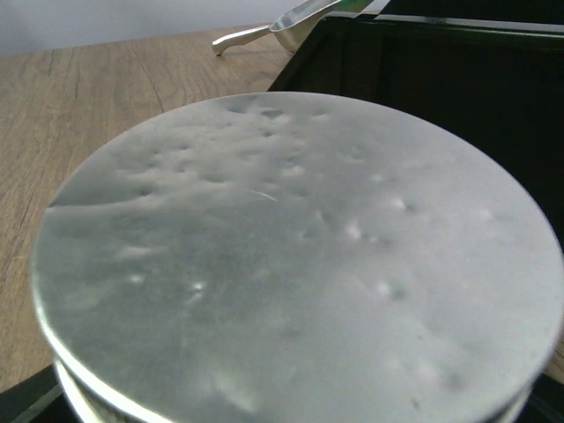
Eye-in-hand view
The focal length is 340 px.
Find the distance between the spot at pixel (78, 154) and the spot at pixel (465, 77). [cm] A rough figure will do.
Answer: 21
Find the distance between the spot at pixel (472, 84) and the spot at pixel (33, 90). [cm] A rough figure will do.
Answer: 35
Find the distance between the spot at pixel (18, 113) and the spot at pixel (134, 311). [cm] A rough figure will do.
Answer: 30
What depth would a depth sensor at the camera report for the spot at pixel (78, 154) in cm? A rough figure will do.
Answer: 21
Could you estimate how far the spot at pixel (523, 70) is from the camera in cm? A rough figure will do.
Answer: 11
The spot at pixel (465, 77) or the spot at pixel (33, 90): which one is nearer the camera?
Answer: spot at pixel (465, 77)
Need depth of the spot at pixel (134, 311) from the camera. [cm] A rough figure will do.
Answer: 5
